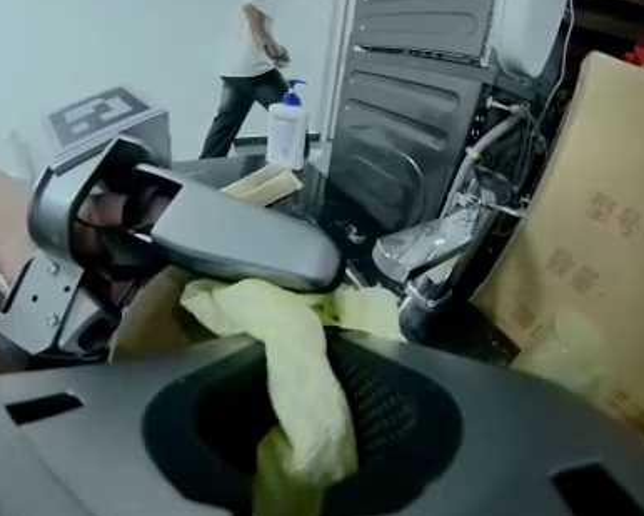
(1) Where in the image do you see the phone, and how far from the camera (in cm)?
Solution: Can't see any phone.
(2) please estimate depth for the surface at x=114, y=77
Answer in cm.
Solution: 116.2
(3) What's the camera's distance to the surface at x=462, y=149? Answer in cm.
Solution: 49.0
